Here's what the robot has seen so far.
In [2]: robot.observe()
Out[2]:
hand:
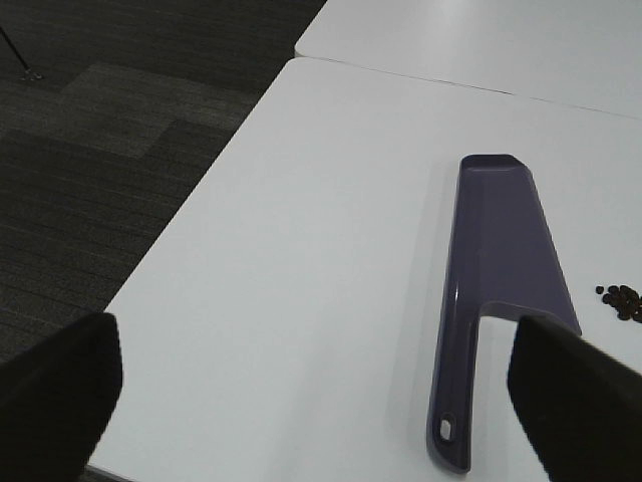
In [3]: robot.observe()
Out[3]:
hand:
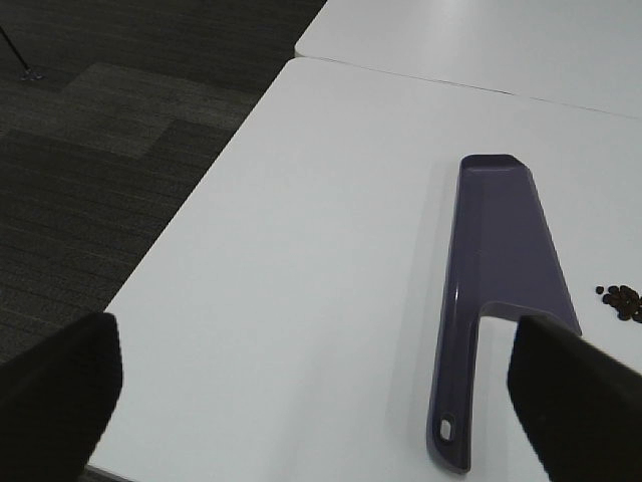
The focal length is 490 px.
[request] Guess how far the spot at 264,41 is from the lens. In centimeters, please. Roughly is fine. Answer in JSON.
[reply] {"answer_cm": 216}
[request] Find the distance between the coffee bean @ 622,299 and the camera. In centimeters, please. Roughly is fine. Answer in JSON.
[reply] {"answer_cm": 44}
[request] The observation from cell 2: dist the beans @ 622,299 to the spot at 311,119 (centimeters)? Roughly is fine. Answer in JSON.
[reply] {"answer_cm": 37}
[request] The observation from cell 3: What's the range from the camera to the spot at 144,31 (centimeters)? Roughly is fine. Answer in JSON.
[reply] {"answer_cm": 218}
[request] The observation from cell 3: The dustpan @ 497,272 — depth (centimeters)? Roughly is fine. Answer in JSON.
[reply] {"answer_cm": 45}
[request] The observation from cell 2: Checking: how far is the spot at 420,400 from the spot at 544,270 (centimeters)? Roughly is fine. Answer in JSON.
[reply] {"answer_cm": 17}
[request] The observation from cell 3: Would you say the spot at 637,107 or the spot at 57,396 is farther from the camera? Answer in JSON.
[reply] {"answer": "spot at 637,107"}
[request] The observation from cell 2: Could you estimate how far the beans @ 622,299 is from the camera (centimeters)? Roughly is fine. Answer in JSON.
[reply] {"answer_cm": 44}
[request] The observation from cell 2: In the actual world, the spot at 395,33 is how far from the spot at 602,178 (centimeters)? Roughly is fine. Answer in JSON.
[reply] {"answer_cm": 35}
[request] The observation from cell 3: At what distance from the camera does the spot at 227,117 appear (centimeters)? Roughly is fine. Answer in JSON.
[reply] {"answer_cm": 180}
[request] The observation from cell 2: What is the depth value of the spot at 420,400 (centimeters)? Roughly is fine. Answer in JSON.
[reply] {"answer_cm": 38}
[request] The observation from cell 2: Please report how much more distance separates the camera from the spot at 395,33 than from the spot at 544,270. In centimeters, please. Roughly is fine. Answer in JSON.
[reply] {"answer_cm": 28}
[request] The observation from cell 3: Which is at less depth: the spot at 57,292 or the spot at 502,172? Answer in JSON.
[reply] {"answer": "spot at 502,172"}
